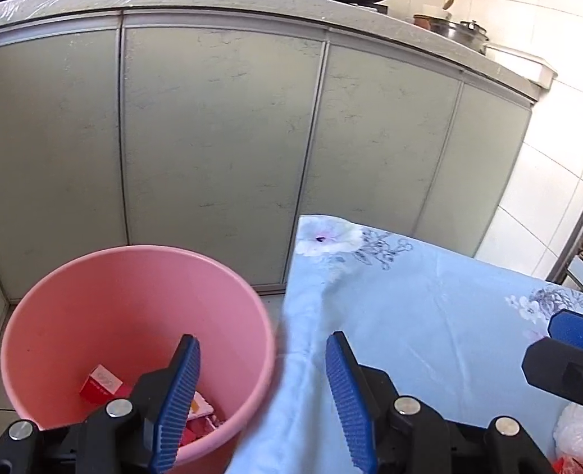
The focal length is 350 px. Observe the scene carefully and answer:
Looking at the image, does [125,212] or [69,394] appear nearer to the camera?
[69,394]

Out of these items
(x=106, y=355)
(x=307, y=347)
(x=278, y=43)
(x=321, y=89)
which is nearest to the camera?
(x=307, y=347)

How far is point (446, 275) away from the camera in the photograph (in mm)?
388

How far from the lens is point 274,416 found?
0.208 m

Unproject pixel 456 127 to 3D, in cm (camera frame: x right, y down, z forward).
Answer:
(45.4, -30.1, 83.7)

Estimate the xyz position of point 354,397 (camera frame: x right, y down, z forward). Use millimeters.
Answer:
(17, 43, 85)

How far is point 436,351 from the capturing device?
0.290 m

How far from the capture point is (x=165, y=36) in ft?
1.704

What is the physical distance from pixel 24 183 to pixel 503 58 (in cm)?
137.0

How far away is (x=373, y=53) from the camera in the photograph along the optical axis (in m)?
0.659

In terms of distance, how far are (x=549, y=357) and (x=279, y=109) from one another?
0.665 metres

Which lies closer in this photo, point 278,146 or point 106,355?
point 106,355

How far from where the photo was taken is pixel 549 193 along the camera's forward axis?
0.875m

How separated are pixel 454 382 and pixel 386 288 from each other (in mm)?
125

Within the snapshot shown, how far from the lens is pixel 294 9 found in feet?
1.803

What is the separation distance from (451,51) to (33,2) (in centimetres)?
89.1

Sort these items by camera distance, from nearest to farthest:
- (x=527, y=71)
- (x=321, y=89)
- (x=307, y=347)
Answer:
(x=307, y=347) → (x=321, y=89) → (x=527, y=71)

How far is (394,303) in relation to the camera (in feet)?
1.104

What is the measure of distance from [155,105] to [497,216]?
113.6cm

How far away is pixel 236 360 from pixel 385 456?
27.5 centimetres

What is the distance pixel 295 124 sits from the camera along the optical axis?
705mm

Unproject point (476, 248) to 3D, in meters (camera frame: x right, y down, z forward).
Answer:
(0.706, 0.037, 1.189)

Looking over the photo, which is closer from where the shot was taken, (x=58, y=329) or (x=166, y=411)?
(x=166, y=411)
